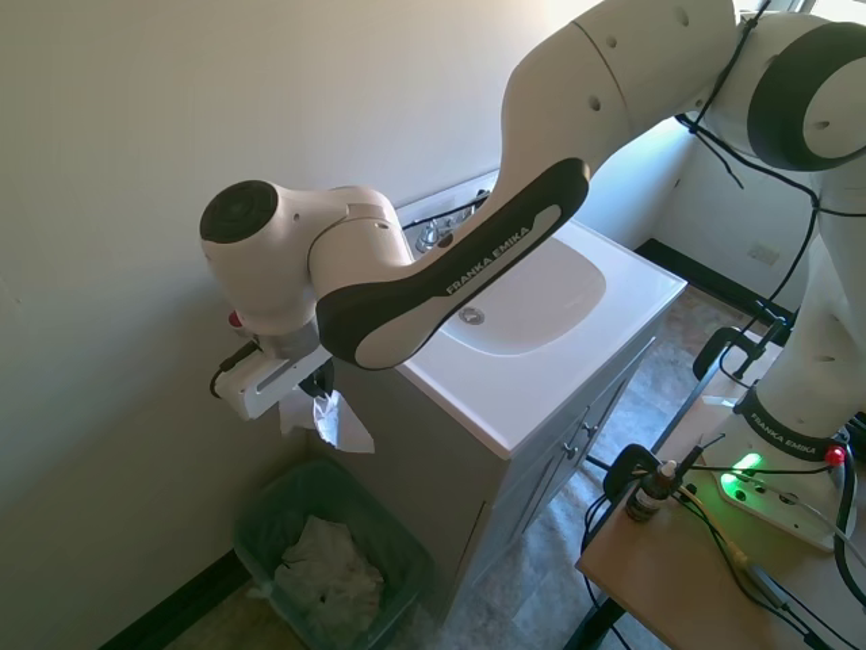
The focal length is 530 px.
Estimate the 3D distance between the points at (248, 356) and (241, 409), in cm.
6.5
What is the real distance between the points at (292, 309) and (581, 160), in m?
0.288
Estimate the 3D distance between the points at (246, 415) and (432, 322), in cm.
27.4
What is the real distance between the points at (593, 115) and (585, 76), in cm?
2.8
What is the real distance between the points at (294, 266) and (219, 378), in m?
0.164
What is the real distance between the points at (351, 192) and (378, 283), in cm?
11.3
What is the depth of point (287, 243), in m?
0.448
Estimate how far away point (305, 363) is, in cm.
61.5
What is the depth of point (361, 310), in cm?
41.7
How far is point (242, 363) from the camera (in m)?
0.556
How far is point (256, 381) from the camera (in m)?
0.567
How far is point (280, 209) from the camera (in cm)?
43.5
